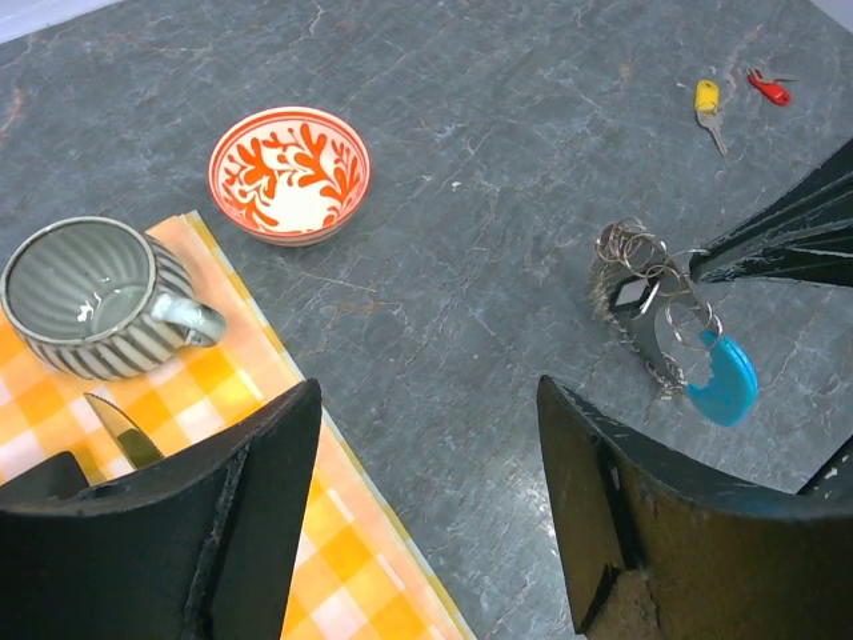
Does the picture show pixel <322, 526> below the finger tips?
yes
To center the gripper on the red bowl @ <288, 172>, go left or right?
left
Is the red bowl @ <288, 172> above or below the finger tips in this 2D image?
above
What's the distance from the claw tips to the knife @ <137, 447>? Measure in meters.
0.284
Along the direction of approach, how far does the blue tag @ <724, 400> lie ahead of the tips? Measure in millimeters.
68
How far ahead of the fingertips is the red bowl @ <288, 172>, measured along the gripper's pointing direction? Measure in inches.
11.0
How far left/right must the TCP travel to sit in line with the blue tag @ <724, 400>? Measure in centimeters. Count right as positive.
16.2
